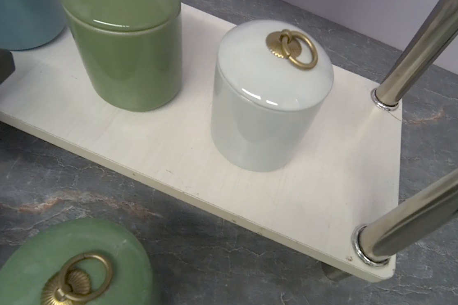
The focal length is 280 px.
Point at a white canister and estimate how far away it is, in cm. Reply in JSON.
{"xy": [274, 67], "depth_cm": 15.7}
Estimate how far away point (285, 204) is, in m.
0.214
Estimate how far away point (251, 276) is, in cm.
24.7
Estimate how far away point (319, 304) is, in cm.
24.5
